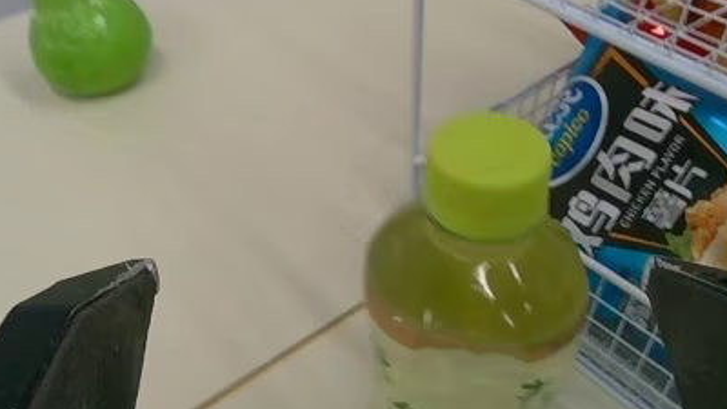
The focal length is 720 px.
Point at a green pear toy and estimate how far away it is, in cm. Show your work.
Position in the image: (91, 35)
Edge pixels: (29, 24), (149, 24)
Size in pixels = 149 - 29 = 120 px
True size ≈ 7.3 cm
Distance = focal length × true size / size in pixels = 720 × 7.3 / 120 = 43.8 cm
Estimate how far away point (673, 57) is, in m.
0.202
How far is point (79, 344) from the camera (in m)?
0.073
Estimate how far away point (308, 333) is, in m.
0.319
